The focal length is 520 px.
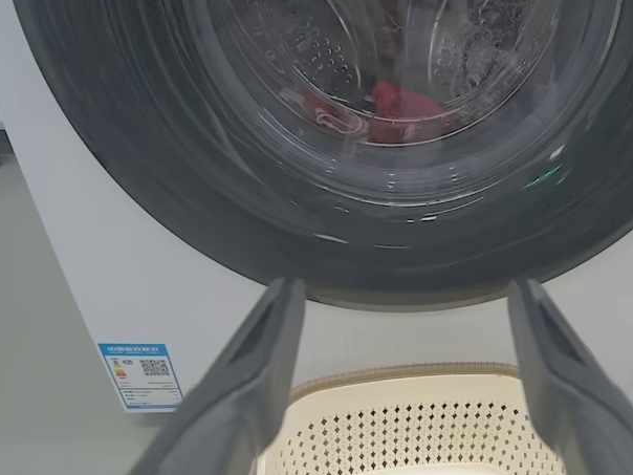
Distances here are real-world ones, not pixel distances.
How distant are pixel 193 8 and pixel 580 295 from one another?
1.339 ft

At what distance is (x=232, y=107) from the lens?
0.392m

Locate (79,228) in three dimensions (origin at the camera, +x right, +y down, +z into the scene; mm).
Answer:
(-187, -8, 451)

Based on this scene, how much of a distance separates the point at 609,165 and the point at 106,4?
0.346 m

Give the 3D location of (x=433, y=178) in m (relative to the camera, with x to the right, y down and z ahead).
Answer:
(0.097, -0.047, 0.415)

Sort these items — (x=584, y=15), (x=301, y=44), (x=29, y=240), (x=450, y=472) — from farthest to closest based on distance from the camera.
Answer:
(x=29, y=240), (x=450, y=472), (x=301, y=44), (x=584, y=15)

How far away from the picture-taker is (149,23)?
0.344 metres

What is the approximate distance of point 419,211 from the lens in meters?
0.392

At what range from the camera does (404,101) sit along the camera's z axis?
1.436 ft

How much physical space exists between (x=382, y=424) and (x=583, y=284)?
235 mm

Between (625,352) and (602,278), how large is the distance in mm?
123

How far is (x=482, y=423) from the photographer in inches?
19.67

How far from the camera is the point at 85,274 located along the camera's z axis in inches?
19.02

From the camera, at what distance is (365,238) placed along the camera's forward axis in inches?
15.61

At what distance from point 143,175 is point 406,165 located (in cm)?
19.9

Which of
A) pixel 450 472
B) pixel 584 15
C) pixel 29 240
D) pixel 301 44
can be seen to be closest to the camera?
pixel 584 15

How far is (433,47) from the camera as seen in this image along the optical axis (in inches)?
15.81

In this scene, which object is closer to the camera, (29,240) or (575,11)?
(575,11)

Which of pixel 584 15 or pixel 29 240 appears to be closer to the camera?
pixel 584 15

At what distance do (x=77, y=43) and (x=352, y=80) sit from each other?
0.206 m

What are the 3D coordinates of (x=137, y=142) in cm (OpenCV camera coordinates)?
(-11.7, -6.4, 36.5)

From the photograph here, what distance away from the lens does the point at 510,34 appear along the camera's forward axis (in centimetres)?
37.1
